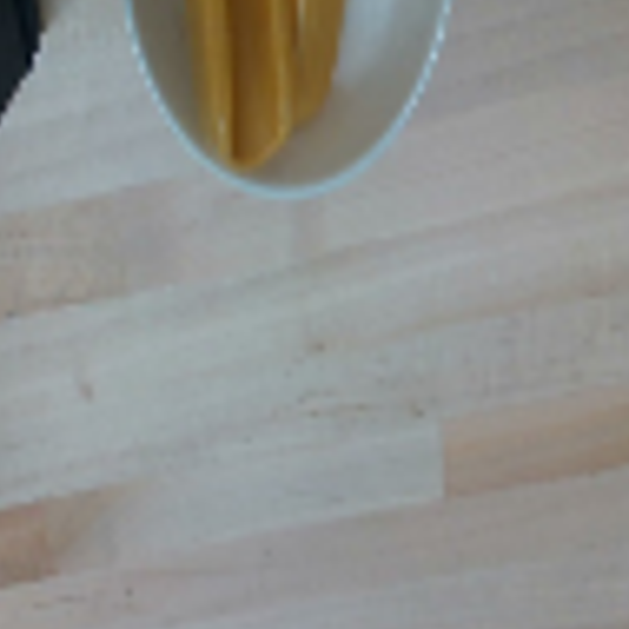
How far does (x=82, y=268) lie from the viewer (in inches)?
13.47

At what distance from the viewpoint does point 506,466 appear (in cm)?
39.1

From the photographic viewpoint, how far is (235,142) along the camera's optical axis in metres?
0.28

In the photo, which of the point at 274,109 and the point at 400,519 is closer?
the point at 274,109

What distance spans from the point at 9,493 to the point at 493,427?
22.5cm

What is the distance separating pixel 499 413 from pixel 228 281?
134 mm

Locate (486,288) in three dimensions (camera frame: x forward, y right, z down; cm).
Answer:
(36.2, 7.5, -0.9)

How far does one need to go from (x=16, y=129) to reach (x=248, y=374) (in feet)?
0.41

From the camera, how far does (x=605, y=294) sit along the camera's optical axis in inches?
14.39

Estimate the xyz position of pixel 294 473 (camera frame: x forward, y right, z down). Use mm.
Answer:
(381, -9, 56)

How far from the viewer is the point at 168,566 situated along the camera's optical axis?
0.39m

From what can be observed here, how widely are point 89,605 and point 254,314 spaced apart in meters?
0.14

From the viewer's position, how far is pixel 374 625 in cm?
41.1

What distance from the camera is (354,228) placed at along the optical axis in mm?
350

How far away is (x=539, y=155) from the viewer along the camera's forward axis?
0.34 m

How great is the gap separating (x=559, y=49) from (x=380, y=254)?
92mm

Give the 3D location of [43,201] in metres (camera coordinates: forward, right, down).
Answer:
(0.332, -0.111, -0.035)

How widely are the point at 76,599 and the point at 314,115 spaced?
0.708 ft

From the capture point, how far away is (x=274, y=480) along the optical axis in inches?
15.02
